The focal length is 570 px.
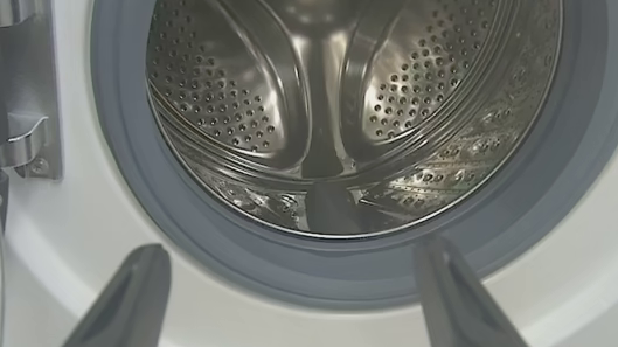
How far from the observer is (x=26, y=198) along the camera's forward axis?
34.9 cm

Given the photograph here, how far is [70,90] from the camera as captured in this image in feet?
1.067

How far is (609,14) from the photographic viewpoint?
0.341m

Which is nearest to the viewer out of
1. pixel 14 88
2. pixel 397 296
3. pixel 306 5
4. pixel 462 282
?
pixel 462 282

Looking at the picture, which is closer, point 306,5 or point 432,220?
point 432,220

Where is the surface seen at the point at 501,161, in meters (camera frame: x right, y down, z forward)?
(0.142, -0.008, 0.426)

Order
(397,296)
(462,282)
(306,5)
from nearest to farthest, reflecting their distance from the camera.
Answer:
(462,282) < (397,296) < (306,5)

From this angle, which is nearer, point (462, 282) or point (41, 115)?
point (462, 282)

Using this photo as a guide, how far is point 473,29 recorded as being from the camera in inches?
26.10

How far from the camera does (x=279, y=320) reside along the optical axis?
0.420m

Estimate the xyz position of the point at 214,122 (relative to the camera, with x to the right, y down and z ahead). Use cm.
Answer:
(-11.4, -6.1, 70.6)

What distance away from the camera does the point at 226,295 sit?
0.403 m

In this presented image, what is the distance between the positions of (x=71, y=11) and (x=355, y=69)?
425 mm

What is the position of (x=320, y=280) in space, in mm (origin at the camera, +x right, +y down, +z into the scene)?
(9, 78, 412)

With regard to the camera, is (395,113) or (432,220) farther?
(395,113)

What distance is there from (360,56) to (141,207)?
389 millimetres

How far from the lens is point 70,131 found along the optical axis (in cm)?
33.6

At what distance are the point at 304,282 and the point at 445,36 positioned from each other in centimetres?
38.1

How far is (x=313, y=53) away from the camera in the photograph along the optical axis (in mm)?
681

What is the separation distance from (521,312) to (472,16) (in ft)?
1.170

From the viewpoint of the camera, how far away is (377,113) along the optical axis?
0.712 metres

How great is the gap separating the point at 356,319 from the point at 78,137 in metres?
0.232

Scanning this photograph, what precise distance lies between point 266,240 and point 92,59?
0.561ft
